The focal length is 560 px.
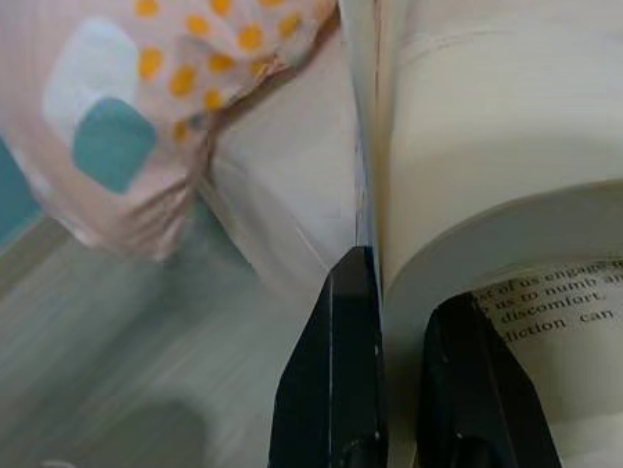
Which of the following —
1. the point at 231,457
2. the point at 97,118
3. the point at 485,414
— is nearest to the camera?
the point at 485,414

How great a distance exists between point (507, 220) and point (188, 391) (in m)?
0.765

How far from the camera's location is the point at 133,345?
835 millimetres

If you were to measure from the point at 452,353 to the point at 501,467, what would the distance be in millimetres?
14

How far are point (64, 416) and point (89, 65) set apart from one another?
663 mm

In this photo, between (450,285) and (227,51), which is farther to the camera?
(227,51)

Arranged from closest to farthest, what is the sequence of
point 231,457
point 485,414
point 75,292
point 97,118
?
point 485,414 < point 97,118 < point 231,457 < point 75,292

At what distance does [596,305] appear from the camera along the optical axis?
0.356ft

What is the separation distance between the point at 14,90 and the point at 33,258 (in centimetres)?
65.9

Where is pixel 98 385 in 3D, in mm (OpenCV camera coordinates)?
(-296, 210, 826)

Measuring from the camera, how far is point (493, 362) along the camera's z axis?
0.073 m

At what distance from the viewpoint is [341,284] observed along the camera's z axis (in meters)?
0.080

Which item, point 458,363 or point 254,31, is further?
point 254,31

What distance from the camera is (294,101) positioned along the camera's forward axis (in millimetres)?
327

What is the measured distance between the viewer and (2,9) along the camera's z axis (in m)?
0.322

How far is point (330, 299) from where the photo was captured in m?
0.078

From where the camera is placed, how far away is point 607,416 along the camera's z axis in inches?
4.22

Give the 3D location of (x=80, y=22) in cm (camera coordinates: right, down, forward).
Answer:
(-12.1, -11.1, 29.6)

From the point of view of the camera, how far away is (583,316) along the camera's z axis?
0.358 ft

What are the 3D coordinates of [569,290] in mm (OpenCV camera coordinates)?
(51, 11, 110)

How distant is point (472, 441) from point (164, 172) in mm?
282

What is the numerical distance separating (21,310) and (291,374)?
0.947m

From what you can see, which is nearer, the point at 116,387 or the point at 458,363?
the point at 458,363
